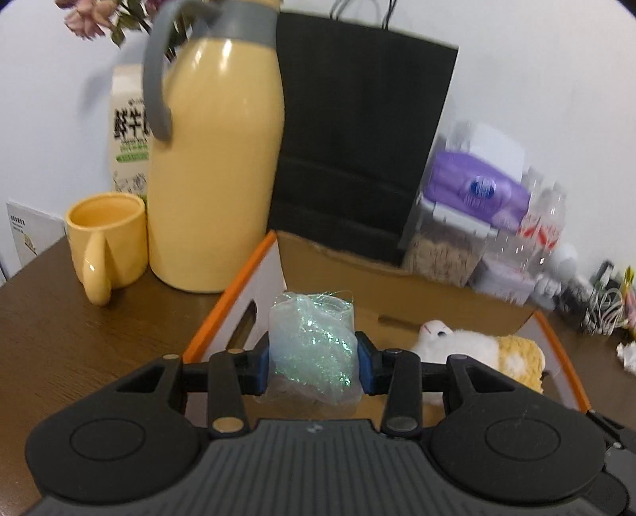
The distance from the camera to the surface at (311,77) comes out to 312 millimetres.
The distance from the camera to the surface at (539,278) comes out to 469 millimetres.
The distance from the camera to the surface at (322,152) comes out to 354 millimetres.
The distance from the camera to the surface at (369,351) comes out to 118 millimetres.
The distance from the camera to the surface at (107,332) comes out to 219 millimetres.
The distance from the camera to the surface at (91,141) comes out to 478 millimetres.
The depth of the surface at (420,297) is 303 millimetres.
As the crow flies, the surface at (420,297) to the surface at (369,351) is 206 millimetres.
